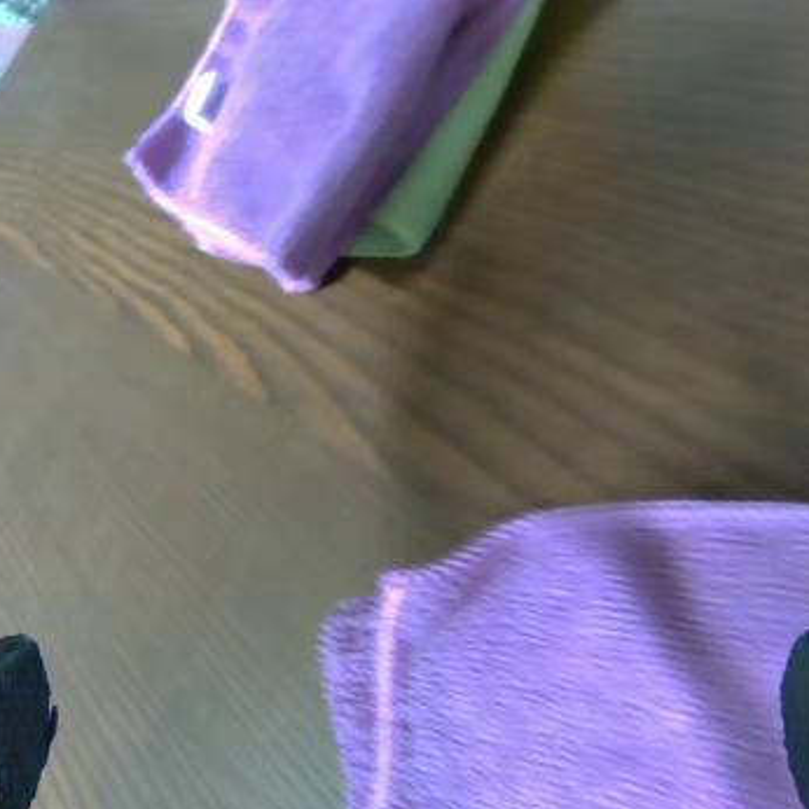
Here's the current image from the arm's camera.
left-right and up-down from the gripper's centerline to the purple cloth near (330, 78) ... left 2.8 cm, then up 6.9 cm
left-right and up-down from the gripper's centerline to the green cloth near (393, 239) ... left 0.5 cm, then up 1.5 cm
sensor-to-green cloth near (393, 239) distance ... 27.5 cm
fingertip approach offset of the purple cloth near (330, 78) ... 22.3 cm
